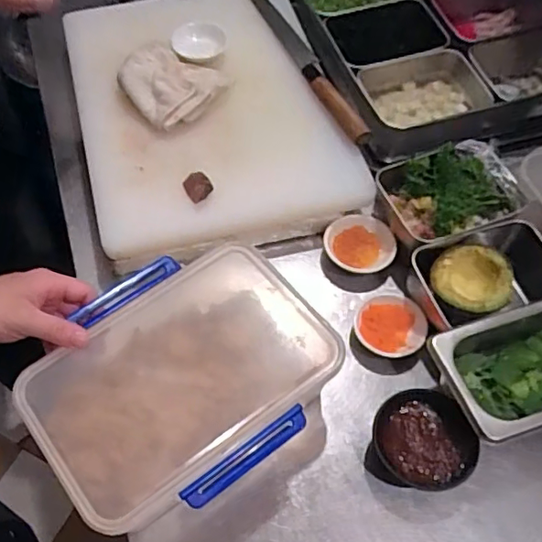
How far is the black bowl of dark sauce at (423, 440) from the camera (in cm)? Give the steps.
Edges: (369, 446), (479, 446)
Physical span ≈ 10.0 cm
Apparent span = 479 - 369 = 110 px
Focal length ≈ 550 px
Depth = focal length × physical span / apparent span = 550 × 10.0 / 110 = 50.0 cm
